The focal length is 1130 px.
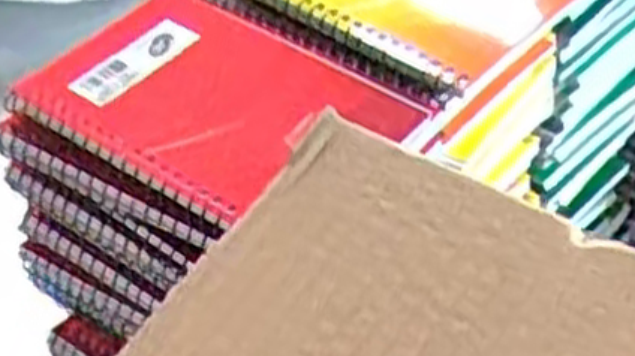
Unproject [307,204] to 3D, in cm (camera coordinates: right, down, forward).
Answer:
(-0.3, 0.7, 31.0)

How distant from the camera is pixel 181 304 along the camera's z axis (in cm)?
30.2

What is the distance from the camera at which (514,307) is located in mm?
276

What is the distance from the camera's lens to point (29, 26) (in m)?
0.878

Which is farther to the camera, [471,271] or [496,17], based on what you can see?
[496,17]

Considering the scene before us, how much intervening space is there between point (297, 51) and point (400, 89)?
0.041 m

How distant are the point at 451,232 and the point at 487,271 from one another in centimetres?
1.6

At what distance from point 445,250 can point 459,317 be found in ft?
0.067

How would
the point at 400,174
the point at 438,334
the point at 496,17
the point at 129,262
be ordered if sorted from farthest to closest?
the point at 496,17
the point at 129,262
the point at 400,174
the point at 438,334

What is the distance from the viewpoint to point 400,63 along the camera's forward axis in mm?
411

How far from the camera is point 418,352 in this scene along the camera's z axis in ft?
0.907

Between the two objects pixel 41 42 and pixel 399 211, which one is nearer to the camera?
pixel 399 211

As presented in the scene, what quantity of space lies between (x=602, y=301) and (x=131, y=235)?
0.186 meters

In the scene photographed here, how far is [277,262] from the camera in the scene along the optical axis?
11.90 inches

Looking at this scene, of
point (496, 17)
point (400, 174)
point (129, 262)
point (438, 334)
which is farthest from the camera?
point (496, 17)

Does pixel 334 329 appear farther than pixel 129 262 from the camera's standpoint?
No

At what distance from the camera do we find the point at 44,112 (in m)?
0.402

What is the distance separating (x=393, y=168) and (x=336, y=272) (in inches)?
1.38

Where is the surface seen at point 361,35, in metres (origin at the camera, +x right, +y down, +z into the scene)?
(0.016, -0.053, 0.418)

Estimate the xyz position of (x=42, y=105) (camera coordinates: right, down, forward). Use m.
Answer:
(-0.096, -0.025, 0.403)

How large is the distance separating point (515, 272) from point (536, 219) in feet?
0.054

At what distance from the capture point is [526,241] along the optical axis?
0.936 feet

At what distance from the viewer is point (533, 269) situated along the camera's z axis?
0.280m
